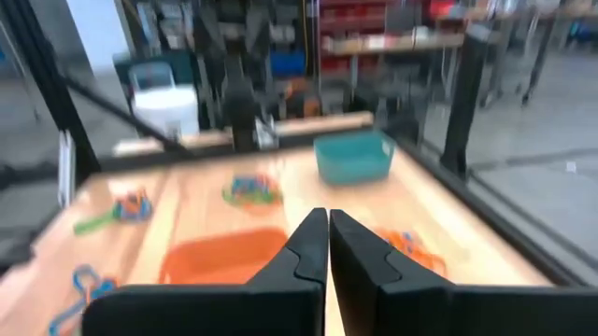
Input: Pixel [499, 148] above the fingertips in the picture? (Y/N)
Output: Y.
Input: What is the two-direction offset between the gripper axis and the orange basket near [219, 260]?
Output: Left: 11.9 centimeters, down: 20.0 centimeters.
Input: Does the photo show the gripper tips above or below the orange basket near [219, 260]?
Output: Above.
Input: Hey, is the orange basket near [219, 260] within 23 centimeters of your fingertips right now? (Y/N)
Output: N.
